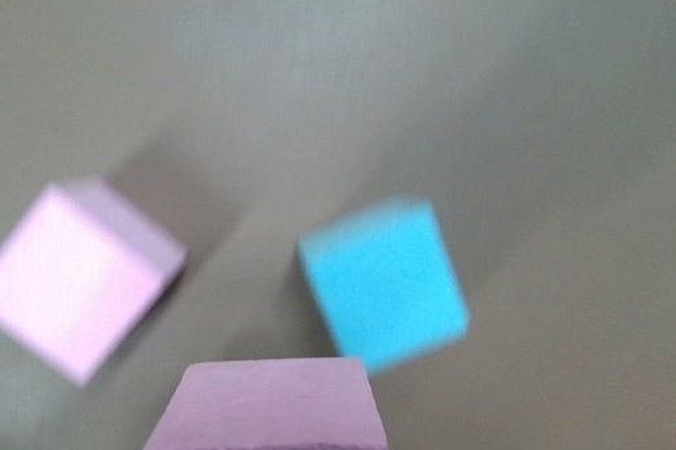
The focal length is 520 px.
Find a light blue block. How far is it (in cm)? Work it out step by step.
Position in the image: (378, 271)
Edge pixels: (321, 311), (449, 260)
Size in the image = sqrt((449 - 321)**2 + (311 - 260)**2) = 138 px
True size ~ 6.1 cm
Distance = focal length * true size / size in the image = 520 * 6.1 / 138 = 23.0 cm
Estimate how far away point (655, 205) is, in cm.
29.0
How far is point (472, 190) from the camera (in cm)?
28.2
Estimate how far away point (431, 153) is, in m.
0.28
